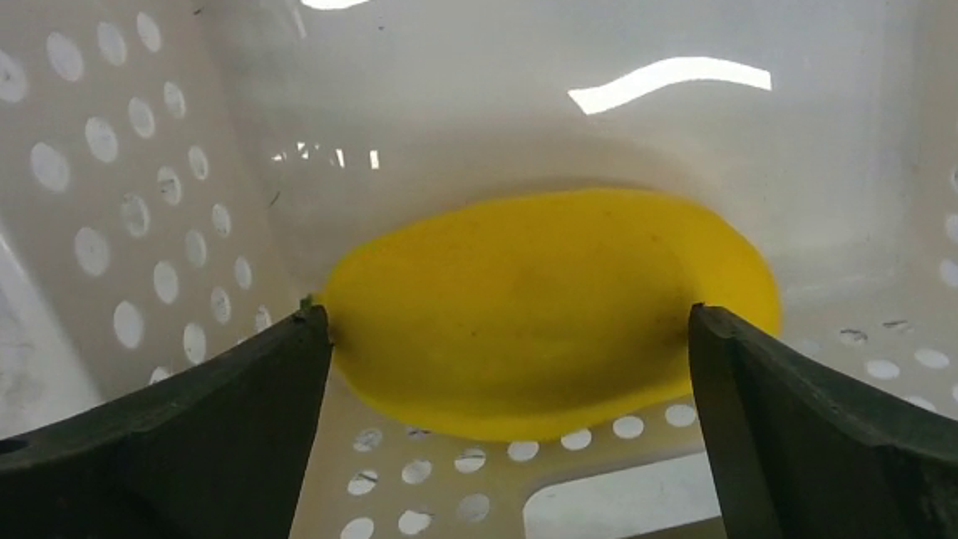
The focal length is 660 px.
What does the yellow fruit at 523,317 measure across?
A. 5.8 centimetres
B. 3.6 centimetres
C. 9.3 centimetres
A

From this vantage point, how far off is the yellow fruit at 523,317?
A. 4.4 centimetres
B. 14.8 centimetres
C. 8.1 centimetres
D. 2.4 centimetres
B

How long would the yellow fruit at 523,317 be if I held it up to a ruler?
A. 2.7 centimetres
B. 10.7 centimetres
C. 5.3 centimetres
B

